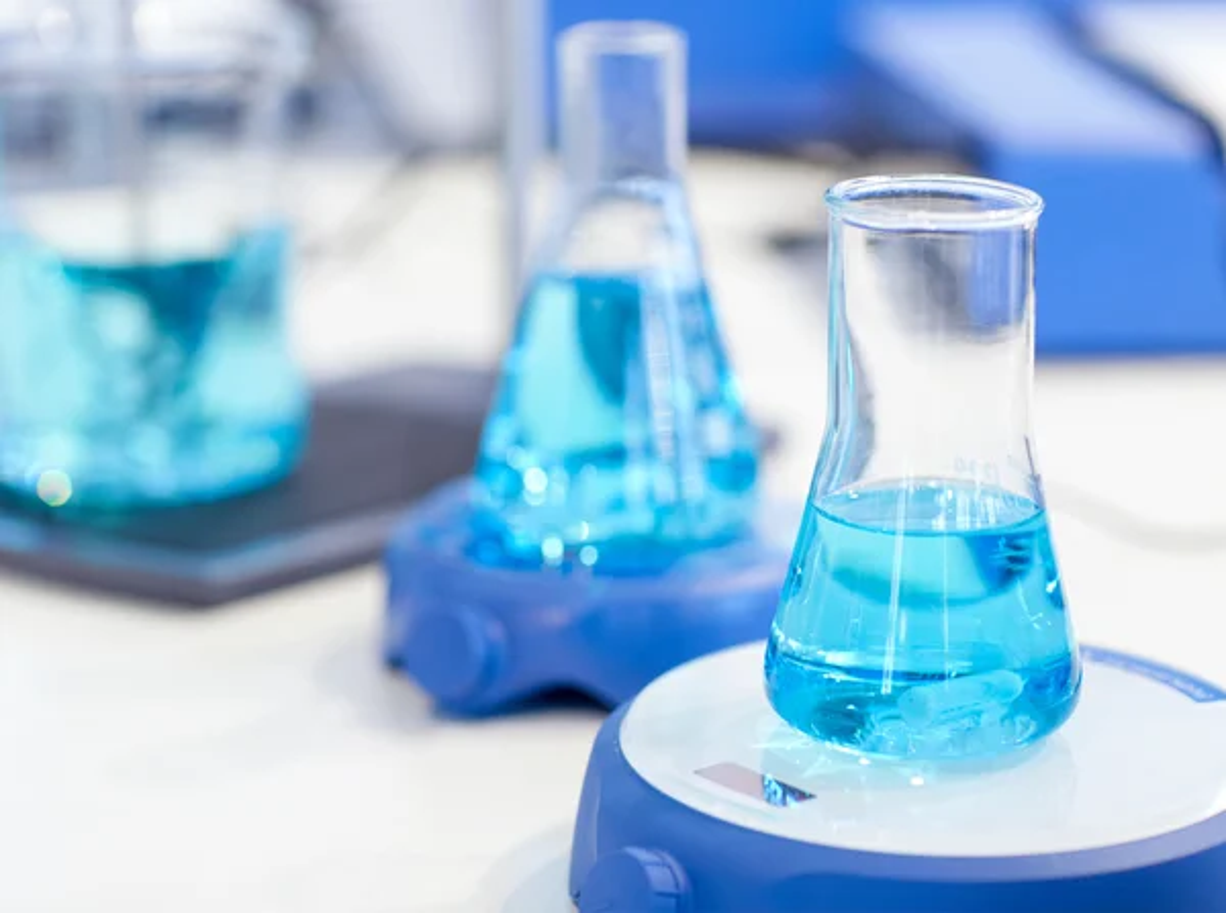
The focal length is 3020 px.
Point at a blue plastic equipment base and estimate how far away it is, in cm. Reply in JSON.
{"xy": [556, 615], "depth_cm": 73.6}
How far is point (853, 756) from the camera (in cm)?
61.0
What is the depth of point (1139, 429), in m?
1.03
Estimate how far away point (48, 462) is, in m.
0.90
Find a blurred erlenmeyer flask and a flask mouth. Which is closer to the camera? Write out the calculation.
Blurred erlenmeyer flask: at (616, 338), depth ≈ 75.3 cm
Flask mouth: at (932, 203), depth ≈ 60.8 cm
Compare the depths: 60.8 < 75.3
Closer to the camera: flask mouth
